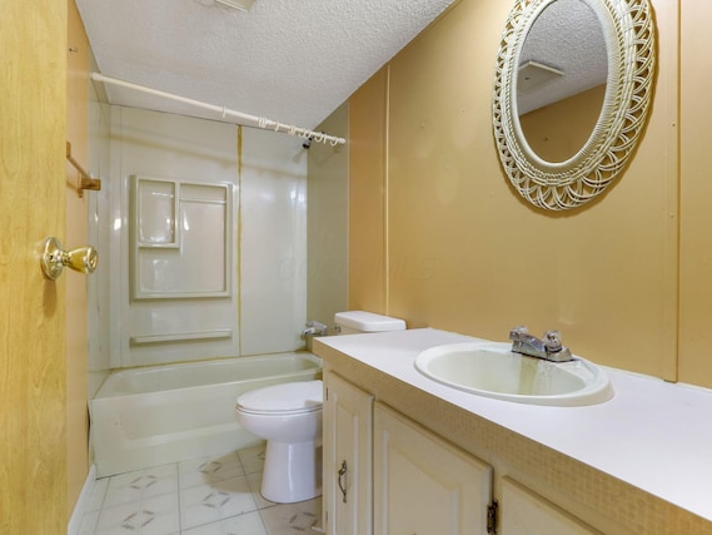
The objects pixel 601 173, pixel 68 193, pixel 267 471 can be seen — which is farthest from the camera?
pixel 267 471

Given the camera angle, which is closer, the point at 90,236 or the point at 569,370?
the point at 569,370

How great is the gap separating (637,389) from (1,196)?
1194 mm

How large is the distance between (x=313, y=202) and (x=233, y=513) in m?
2.03

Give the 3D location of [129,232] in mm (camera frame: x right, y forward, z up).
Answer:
(-1520, 2411, 235)

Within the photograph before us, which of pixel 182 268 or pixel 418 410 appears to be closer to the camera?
pixel 418 410

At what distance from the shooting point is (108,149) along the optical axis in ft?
7.56

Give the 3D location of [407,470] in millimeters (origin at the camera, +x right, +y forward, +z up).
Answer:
(122, 856, -482)

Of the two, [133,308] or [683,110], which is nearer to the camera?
[683,110]

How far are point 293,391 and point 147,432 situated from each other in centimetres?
89

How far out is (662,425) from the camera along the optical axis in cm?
62

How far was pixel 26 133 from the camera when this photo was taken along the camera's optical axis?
0.54 meters

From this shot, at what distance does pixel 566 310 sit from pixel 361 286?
1206 millimetres

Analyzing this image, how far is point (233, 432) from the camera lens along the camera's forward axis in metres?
2.13

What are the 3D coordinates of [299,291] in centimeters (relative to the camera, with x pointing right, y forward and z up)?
(-46, 295, -19)

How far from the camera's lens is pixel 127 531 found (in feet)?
4.83

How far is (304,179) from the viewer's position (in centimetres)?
296

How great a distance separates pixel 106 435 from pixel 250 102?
2.08 metres

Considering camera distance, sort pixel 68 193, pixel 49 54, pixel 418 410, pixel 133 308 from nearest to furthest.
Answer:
1. pixel 49 54
2. pixel 418 410
3. pixel 68 193
4. pixel 133 308

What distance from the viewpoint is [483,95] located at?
1312 millimetres

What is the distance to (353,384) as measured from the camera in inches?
43.8

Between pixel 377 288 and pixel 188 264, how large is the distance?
1465 mm

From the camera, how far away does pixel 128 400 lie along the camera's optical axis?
1.92 meters
